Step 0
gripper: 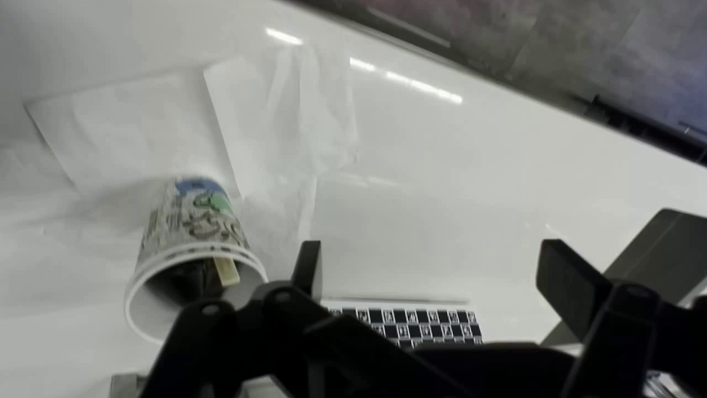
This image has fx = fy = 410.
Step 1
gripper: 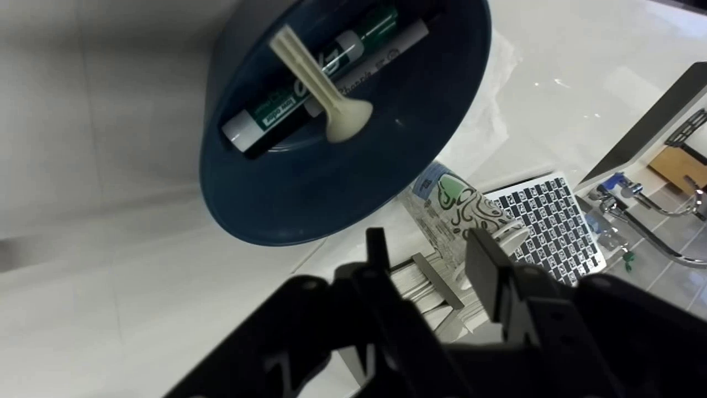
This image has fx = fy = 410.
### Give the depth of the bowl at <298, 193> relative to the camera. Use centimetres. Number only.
28.9

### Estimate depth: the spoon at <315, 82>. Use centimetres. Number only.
22.5

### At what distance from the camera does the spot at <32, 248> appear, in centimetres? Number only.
23.2

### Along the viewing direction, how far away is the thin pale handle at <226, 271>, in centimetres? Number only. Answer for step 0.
24.5

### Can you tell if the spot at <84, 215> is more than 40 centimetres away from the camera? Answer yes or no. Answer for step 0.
no

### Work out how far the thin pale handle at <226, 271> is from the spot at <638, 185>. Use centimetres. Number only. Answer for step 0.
65.5

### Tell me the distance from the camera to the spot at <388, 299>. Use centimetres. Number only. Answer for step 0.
56.3

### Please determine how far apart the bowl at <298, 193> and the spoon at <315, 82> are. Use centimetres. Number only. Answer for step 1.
9.0

